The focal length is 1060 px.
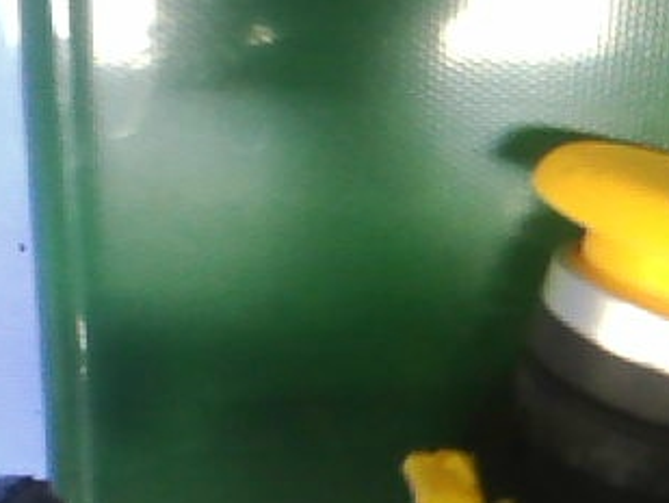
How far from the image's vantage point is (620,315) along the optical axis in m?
0.115

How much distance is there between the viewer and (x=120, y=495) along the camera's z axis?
14.8 centimetres

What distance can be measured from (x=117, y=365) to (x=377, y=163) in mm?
44

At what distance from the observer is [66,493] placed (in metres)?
0.150

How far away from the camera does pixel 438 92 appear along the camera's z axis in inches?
5.23

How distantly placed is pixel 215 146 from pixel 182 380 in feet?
0.105

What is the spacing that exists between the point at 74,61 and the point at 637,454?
0.082 metres

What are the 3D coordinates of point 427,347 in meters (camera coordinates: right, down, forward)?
(0.012, 0.013, 0.141)

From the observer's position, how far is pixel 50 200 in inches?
5.54

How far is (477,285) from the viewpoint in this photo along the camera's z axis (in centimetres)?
13.9

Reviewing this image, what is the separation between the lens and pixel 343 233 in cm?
13.8

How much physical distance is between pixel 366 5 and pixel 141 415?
0.062 metres

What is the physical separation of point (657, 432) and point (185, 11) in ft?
0.244

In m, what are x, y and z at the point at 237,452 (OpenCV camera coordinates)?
(-0.013, 0.027, 0.146)

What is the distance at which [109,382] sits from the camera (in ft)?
0.473

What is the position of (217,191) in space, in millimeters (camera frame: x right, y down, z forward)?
(-15, -8, 137)

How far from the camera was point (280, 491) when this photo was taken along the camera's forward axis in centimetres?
14.7

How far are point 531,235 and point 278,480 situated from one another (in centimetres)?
4.8
